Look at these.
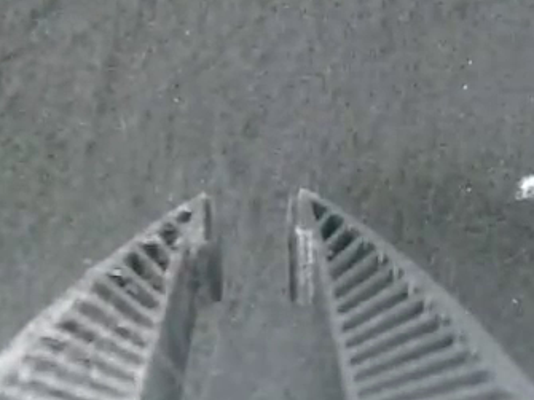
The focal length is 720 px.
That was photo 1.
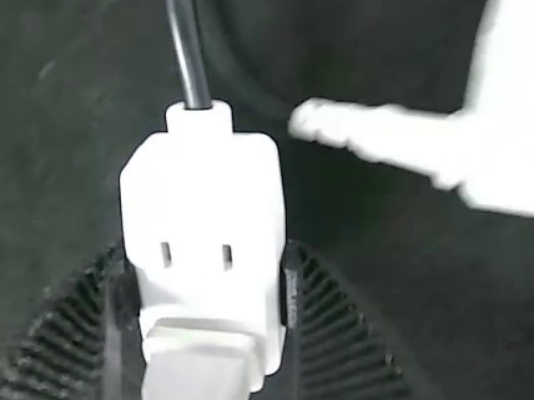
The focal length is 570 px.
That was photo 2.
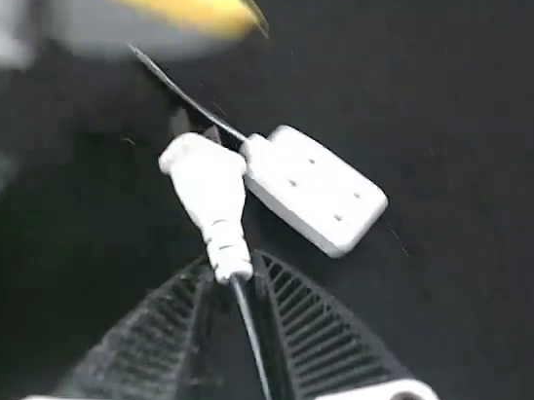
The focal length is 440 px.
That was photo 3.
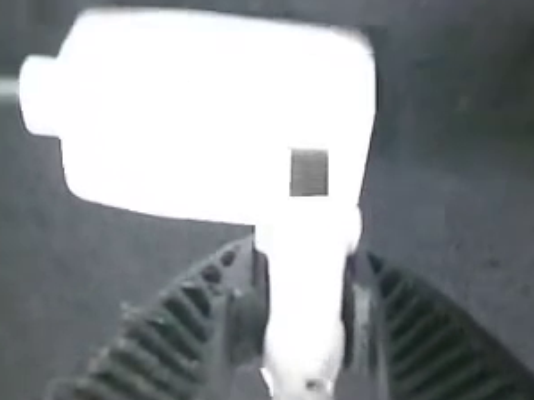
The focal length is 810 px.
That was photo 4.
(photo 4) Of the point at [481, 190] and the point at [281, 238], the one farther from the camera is the point at [481, 190].
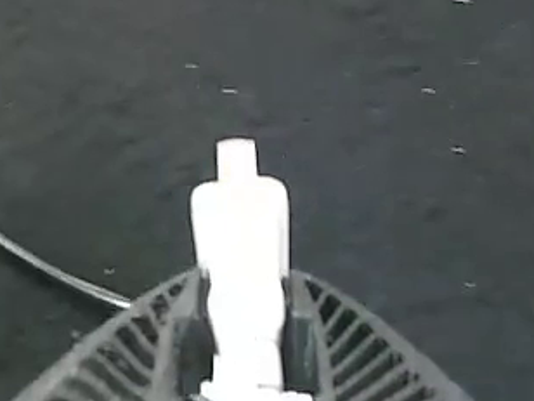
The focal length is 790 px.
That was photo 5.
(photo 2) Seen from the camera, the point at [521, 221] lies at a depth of 0.14 metres.
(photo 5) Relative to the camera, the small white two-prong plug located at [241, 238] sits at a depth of 0.12 metres.
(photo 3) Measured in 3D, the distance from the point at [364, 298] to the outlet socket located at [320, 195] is 0.05 metres.
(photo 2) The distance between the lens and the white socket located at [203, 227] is 0.12 metres.
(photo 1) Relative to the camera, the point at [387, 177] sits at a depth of 0.16 metres.
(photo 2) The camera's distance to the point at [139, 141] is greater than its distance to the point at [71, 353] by 0.05 metres.
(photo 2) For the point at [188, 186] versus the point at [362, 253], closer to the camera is the point at [188, 186].
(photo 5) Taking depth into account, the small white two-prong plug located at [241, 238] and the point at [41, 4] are 0.17 metres apart.
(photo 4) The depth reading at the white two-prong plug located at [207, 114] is 0.13 metres.
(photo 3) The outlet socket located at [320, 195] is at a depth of 0.17 metres.
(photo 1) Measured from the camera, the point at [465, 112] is 0.17 metres away.
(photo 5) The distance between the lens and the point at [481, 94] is 0.25 metres.
